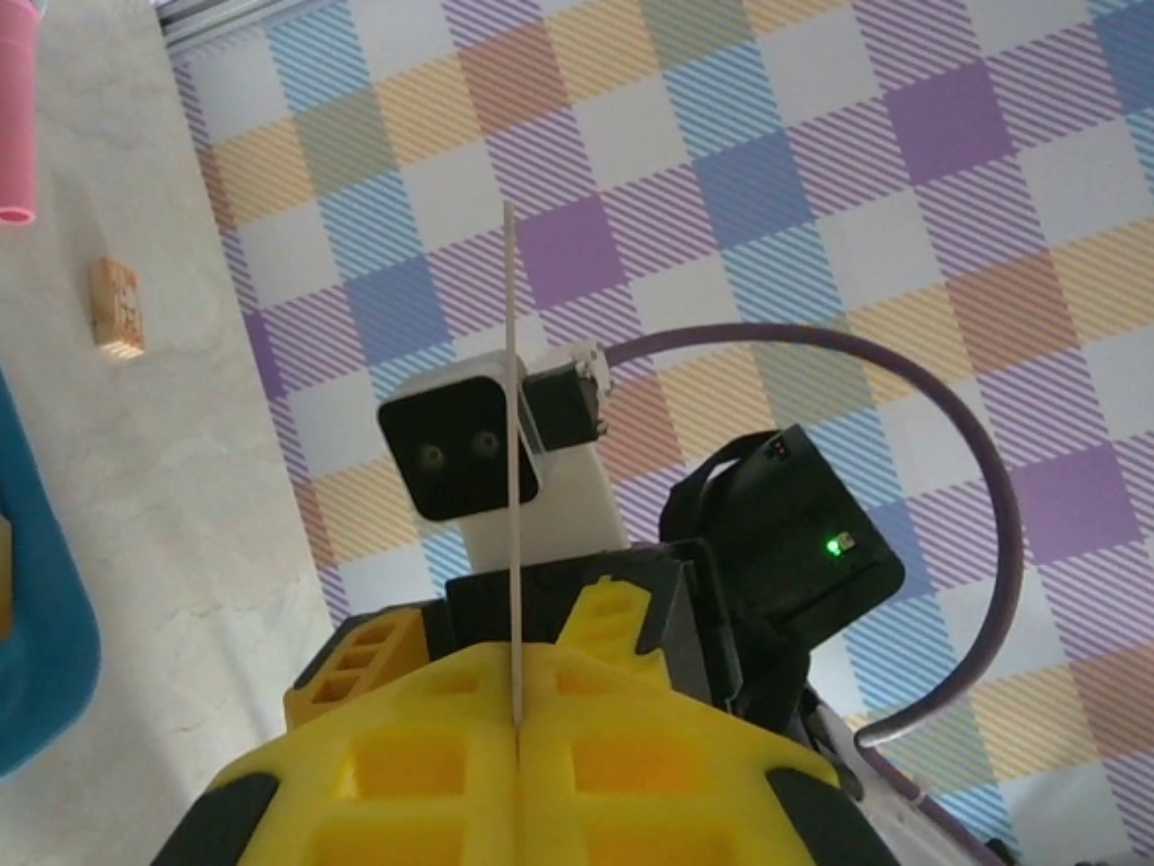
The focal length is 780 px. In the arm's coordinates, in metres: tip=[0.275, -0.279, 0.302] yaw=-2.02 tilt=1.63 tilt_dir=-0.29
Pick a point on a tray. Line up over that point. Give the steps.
Tray: at (30, 689)
Spot straight below the gripper: left of the picture
Gap right in the picture ~ 0.076 m
Gap up in the picture ~ 0.212 m
Picture right, in the arm's axes = (cos(yaw), sin(yaw)) = (cos(-2.02), sin(-2.02)) = (-0.434, -0.901)
Picture up, in the arm's axes = (-sin(yaw), cos(yaw)) = (0.901, -0.434)
Move = gap right * picture right + gap up * picture up = 0.076 * (-0.434, -0.901) + 0.212 * (0.901, -0.434) = (0.158, -0.160) m
New position = tip + move = (0.275, -0.279) + (0.158, -0.160) = (0.433, -0.439) m
Length of the move = sqrt(0.158**2 + (-0.160)**2) = 0.225 m
Lined up to begin with (within 0.02 m)? 0.225 >= 0.02, so no
